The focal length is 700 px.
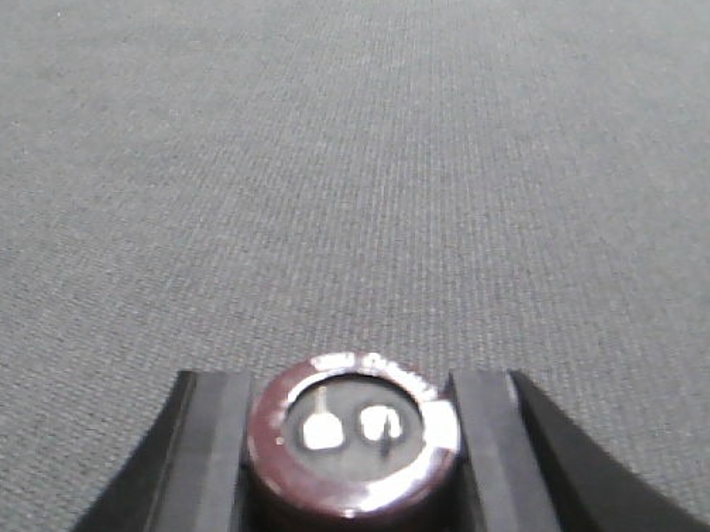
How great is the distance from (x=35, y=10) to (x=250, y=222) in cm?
22.8

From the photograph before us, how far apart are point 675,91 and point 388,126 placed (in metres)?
0.15

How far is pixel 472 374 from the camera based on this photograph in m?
0.10

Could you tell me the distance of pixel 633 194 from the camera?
0.842 feet

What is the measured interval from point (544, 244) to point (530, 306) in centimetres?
3.3

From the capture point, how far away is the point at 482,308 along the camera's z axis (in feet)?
0.66

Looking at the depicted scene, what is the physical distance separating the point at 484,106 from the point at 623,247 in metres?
0.11

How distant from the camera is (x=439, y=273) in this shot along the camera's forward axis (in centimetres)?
21.4

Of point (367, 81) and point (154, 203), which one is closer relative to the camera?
point (154, 203)

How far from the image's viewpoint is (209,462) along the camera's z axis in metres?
0.08

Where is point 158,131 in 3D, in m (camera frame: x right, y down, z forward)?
(-0.076, -0.052, 0.271)

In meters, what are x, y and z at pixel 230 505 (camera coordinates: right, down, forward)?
(-0.013, 0.026, 0.077)

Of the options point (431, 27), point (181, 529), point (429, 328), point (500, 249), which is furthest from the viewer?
point (431, 27)

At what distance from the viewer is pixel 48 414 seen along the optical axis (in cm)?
15.9

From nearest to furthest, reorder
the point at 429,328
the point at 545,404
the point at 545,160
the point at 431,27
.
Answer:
the point at 545,404
the point at 429,328
the point at 545,160
the point at 431,27

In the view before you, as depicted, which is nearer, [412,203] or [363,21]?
[412,203]

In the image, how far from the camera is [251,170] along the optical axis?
254mm

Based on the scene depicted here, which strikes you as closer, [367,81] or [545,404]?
[545,404]

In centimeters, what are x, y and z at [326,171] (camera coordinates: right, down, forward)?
(-1.1, -3.5, 25.9)

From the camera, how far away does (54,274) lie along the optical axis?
7.79 inches

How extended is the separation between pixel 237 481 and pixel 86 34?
0.32 metres

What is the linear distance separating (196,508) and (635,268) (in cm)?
17.9

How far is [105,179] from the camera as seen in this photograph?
24.0 cm
